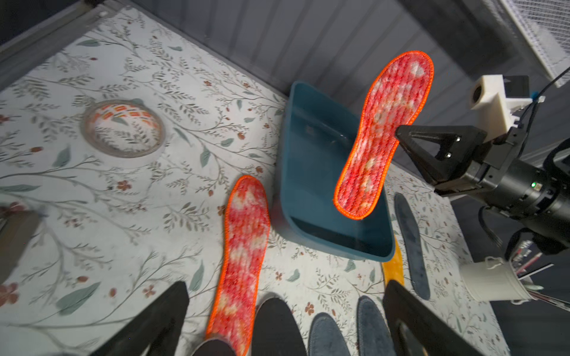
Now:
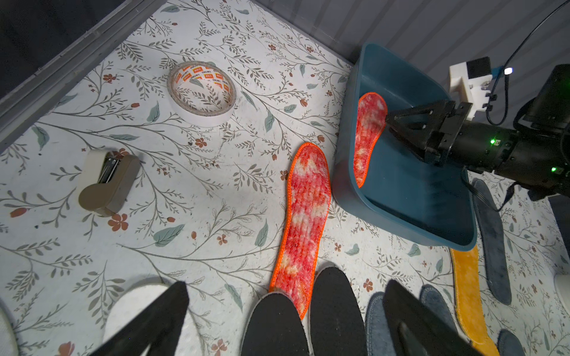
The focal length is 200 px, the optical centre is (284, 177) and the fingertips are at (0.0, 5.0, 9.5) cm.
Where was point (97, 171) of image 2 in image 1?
out of view
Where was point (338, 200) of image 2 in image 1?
[278, 229]
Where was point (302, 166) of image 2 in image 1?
[239, 199]
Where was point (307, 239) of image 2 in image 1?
[246, 274]
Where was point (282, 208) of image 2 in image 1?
[220, 245]
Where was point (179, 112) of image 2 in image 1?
[96, 154]
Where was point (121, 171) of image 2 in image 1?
[11, 231]
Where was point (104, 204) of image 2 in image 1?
out of view
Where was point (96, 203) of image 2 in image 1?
out of view
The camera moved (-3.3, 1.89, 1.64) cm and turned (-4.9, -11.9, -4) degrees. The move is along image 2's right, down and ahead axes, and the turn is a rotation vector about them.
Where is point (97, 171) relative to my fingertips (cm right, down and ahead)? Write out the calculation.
In image 1: out of view, so can't triangulate
Estimated depth ≈ 20.2 cm
Right of the camera = (x - centre x) · depth / focal length = (97 - 284) · 20.2 / 200 = -18.9 cm
Down from the camera = (y - centre y) · depth / focal length = (171 - 177) · 20.2 / 200 = -0.6 cm
Offset = (right, down, depth) - fingertips = (-18.9, -0.6, 20.2) - (0.0, 5.0, 9.5) = (-18.9, -5.6, 10.7) cm
Is that point where the fingertips would close? no
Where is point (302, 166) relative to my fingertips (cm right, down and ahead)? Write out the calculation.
In image 1: (239, 199)
Lens distortion: small
Corrected for the turn = (239, 199) rotated by (4.9, 11.9, 4) degrees = (281, 180)
Disparity in x = 281 - 302 = -21 px
Pixels from centre = 281 - 284 = -3 px
Depth = (focal length · move right - pixels from centre · move ahead) / disparity = (200 · (-3.3) - (-3) · 1.64) / (-21) = (-660 - (-4.92)) / (-21) = -655.08 / (-21) = 31.2 cm
Right of the camera = (x - centre x) · depth / focal length = (302 - 284) · 31.2 / 200 = 2.8 cm
Down from the camera = (y - centre y) · depth / focal length = (166 - 177) · 31.2 / 200 = -1.7 cm
Offset = (right, down, depth) - fingertips = (2.8, -1.7, 31.2) - (0.0, 5.0, 9.5) = (2.8, -6.7, 21.7) cm
Is that point where the fingertips would close? no
